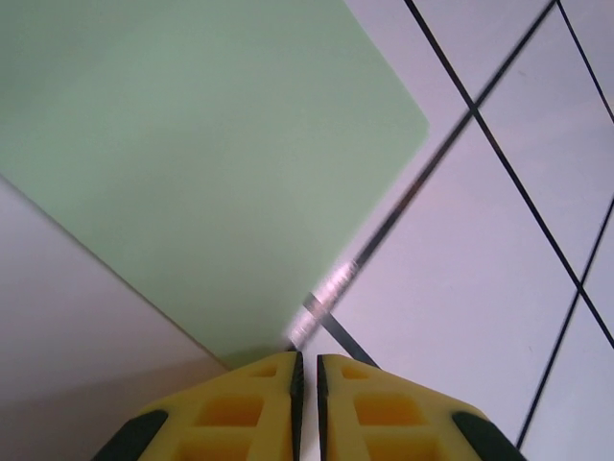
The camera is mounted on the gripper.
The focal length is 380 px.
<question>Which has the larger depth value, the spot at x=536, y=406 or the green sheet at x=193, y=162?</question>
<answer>The spot at x=536, y=406</answer>
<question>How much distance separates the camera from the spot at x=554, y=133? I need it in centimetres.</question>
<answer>Around 17.3 centimetres</answer>
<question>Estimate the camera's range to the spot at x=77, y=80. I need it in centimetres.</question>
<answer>Around 7.7 centimetres</answer>
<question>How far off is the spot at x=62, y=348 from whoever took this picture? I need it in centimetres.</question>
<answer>Around 7.2 centimetres</answer>
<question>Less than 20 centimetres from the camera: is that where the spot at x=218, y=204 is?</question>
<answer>Yes</answer>
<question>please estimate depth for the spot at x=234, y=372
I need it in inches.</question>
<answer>Around 3.1 inches</answer>
